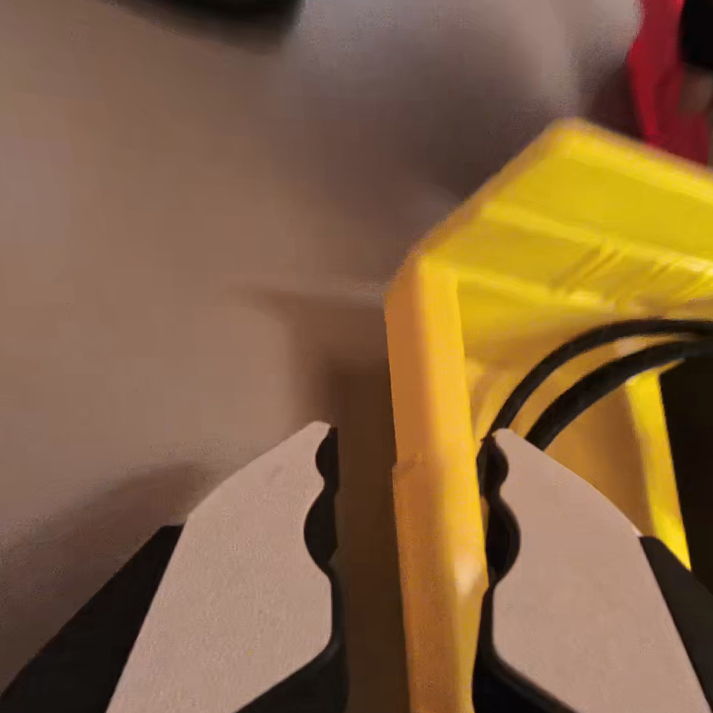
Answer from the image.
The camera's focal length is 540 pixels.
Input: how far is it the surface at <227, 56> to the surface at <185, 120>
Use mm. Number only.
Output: 37
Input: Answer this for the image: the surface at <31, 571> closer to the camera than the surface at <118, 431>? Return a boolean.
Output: True
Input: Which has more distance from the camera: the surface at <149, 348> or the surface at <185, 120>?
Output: surface at <185, 120>
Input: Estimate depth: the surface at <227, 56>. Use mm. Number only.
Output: 248
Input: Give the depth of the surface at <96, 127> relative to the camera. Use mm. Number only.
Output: 215
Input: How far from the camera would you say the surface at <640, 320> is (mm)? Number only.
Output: 194
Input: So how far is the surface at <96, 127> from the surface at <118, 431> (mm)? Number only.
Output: 107
